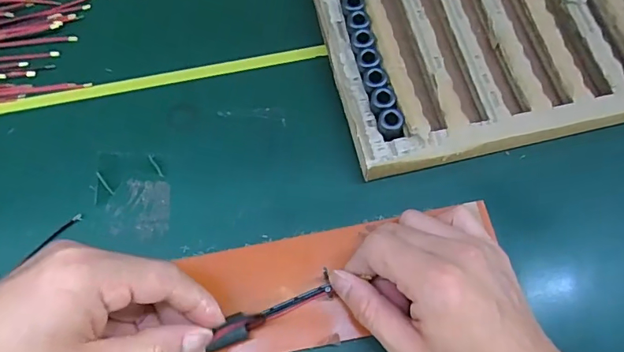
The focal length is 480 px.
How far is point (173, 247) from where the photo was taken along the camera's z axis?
332mm

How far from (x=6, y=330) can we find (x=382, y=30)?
30.2cm

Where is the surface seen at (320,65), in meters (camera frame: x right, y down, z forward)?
(0.007, -0.089, 0.382)

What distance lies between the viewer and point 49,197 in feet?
1.14

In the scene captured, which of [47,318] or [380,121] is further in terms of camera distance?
[380,121]

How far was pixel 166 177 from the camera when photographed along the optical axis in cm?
35.3

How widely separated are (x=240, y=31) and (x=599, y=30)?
0.28m

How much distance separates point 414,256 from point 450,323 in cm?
3.7

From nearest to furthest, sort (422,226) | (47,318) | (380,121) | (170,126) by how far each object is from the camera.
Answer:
(47,318)
(422,226)
(380,121)
(170,126)

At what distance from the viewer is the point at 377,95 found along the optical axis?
0.34 metres

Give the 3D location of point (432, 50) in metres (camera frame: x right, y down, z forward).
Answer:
(0.091, -0.095, 0.359)

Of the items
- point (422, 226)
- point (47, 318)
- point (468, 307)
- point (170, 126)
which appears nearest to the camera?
point (47, 318)

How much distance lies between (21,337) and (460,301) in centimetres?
19.8

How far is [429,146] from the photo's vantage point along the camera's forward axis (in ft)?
1.08

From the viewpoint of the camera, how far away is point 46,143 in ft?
1.20

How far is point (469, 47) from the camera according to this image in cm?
36.0

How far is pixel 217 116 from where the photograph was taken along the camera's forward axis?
1.214 feet

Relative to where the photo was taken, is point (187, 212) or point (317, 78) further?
point (317, 78)

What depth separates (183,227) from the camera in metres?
0.34

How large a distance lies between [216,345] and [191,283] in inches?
2.14

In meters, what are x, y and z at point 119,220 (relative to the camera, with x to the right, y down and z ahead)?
(-0.138, 0.032, 0.340)

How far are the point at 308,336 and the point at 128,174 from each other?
17.7cm
